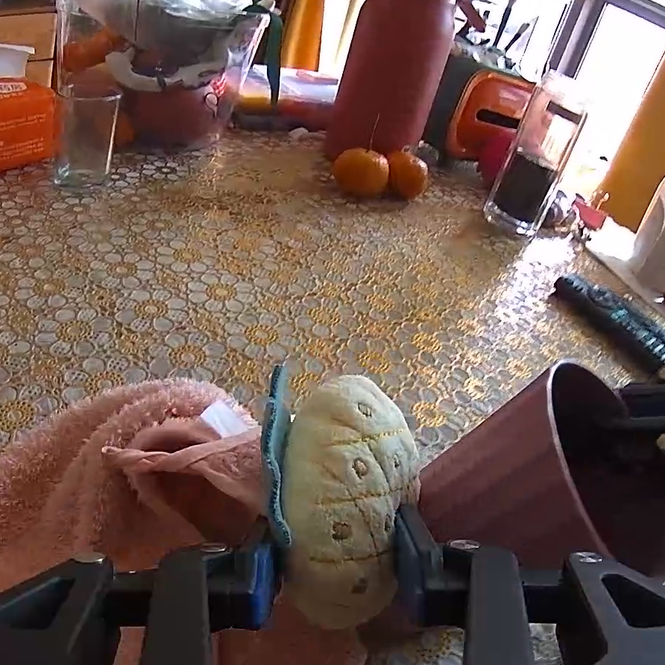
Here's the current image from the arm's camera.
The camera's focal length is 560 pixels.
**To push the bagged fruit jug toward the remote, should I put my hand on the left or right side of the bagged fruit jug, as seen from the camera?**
left

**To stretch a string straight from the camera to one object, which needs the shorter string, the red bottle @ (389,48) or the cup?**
the cup

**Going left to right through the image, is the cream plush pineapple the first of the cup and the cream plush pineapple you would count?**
yes

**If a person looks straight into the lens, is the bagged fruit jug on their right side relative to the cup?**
yes

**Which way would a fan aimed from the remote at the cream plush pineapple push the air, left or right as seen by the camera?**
left

